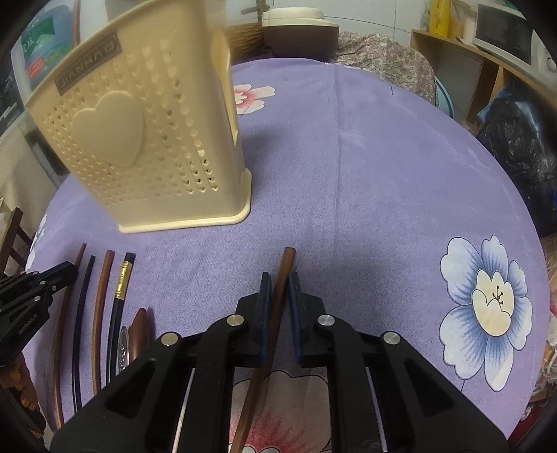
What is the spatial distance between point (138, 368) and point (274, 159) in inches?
7.62

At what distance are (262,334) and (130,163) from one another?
119mm

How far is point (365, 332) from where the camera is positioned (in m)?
0.109

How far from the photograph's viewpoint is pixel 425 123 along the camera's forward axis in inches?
9.42

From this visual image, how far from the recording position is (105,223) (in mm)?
172

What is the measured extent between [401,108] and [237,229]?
314 mm

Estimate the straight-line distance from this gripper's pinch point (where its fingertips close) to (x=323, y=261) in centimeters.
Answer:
3.2

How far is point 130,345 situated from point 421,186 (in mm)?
271

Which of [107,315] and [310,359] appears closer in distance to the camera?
[310,359]

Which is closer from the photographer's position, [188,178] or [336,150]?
[188,178]

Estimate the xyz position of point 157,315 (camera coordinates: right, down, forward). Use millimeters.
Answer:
(-84, 63, 121)

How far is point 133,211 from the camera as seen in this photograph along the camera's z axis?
0.145 metres

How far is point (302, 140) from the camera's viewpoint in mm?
217

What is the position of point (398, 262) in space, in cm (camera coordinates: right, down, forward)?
(8.4, 2.6, 13.2)

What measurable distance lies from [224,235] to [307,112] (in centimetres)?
20.3

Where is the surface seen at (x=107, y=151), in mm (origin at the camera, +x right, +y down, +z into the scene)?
(-103, -44, 92)

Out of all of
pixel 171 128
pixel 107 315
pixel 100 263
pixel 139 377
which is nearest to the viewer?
pixel 139 377

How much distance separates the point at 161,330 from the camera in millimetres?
116

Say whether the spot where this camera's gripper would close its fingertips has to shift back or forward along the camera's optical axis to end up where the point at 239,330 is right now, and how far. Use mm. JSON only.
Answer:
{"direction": "back", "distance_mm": 59}

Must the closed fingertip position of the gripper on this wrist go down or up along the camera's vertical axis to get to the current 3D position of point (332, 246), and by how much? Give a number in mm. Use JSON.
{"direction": "up", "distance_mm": 22}

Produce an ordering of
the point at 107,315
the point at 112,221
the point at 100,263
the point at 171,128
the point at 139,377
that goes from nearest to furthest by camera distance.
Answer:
the point at 139,377
the point at 171,128
the point at 107,315
the point at 100,263
the point at 112,221

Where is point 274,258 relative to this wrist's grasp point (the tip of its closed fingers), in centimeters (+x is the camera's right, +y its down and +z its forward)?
(-0.4, -1.4, 1.3)

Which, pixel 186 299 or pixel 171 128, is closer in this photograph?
pixel 171 128

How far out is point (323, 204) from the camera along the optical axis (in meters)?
0.166

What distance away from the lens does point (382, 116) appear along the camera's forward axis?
24.5 cm

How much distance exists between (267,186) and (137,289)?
137 millimetres

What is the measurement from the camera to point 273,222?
0.159 m
